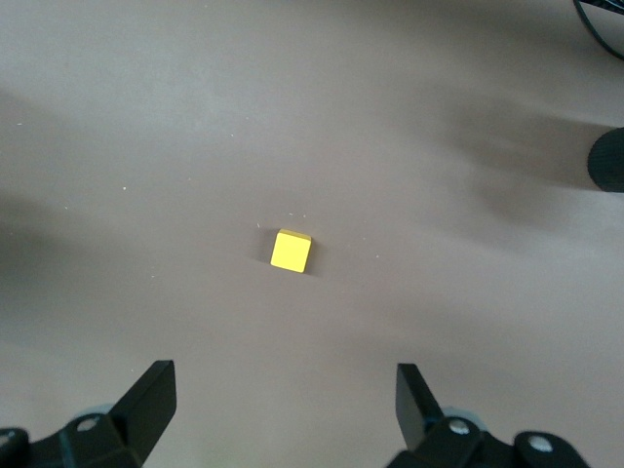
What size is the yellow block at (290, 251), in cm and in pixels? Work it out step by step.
Real size: about 5.4 cm
Opposite edges: (286, 268), (295, 232)
Size in the image = sqrt((295 - 286)^2 + (268 - 232)^2) = 37 px
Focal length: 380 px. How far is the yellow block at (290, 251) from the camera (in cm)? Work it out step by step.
Depth = focal length * real size / size in the image = 380 * 5.4 / 37 = 55.5 cm
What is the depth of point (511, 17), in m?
0.547
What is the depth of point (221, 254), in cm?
60.6
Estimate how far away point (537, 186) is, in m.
0.577
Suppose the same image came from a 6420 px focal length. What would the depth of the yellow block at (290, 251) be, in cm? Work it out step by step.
Depth = focal length * real size / size in the image = 6420 * 5.4 / 37 = 937.0 cm
